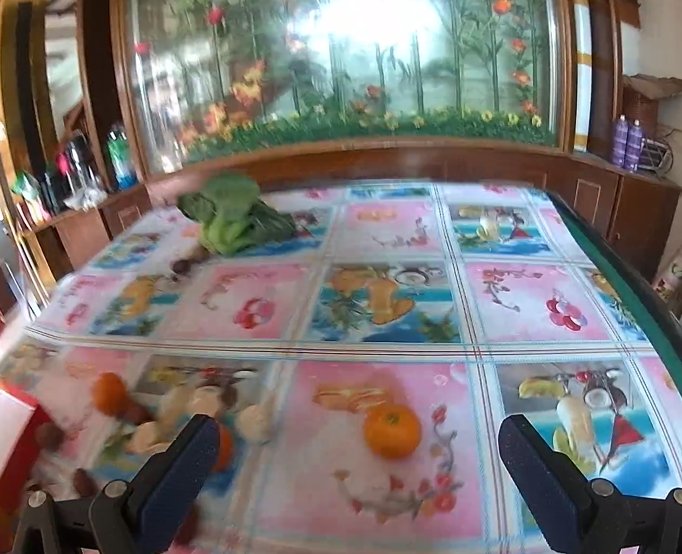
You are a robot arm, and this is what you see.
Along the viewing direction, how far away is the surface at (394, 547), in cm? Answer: Depth: 11.7 cm.
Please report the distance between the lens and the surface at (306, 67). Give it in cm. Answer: It's about 104.1 cm away.
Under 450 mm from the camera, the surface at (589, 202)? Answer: No.
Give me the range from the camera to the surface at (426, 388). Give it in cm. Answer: The depth is 19.8 cm.
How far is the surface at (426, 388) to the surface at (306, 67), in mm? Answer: My estimate is 1205 mm.
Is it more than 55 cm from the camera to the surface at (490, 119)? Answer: Yes.
